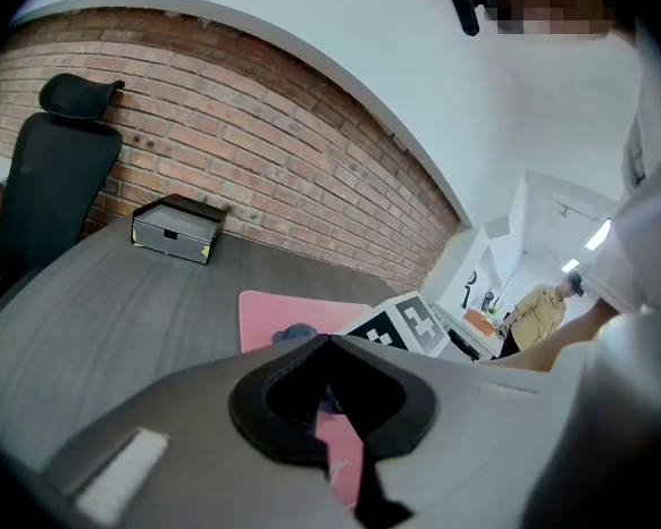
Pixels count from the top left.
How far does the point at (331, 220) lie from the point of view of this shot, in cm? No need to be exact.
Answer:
It's 74 cm away.
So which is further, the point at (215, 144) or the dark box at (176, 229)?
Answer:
The farther one is the point at (215, 144).
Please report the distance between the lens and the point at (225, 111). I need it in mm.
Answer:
It's roughly 374 mm from the lens.
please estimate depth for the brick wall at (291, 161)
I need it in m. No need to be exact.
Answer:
Roughly 0.55 m.
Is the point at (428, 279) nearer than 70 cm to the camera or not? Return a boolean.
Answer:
false
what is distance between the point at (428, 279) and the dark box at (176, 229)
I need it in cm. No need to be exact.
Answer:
Roughly 164 cm in a straight line.
